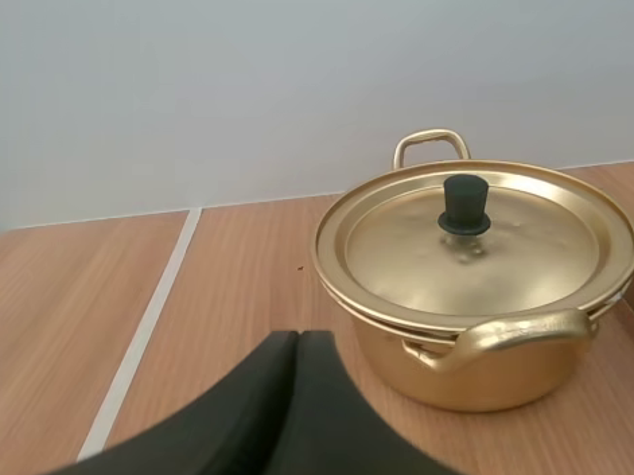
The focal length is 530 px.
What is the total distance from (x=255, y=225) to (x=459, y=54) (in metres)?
0.226

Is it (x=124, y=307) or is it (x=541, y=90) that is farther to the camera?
(x=541, y=90)

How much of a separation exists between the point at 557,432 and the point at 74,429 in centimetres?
25.3

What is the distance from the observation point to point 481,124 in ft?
1.495

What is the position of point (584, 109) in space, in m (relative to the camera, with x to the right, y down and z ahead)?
(0.238, -0.114, 0.444)

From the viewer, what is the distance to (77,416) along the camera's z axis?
0.305m

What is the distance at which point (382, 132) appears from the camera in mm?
463

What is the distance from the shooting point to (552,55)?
1.380ft

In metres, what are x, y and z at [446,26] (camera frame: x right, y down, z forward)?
(0.105, -0.172, 0.412)

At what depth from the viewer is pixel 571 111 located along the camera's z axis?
44.5 centimetres

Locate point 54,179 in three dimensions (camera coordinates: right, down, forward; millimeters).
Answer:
(-241, -54, 499)

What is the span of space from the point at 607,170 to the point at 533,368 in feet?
1.018

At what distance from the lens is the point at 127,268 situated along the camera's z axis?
0.431 meters

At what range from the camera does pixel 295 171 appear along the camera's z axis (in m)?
0.486

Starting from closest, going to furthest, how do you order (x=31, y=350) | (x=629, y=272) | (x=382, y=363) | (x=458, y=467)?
(x=629, y=272) < (x=458, y=467) < (x=382, y=363) < (x=31, y=350)

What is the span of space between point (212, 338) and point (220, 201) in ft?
0.619

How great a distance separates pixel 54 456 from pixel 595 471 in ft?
0.874

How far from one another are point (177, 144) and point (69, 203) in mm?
126

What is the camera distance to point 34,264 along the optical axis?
461mm

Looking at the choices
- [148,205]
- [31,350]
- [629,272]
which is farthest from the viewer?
[148,205]

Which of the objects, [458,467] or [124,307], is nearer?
[458,467]

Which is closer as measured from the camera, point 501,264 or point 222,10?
point 501,264

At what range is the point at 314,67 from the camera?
1.425 ft
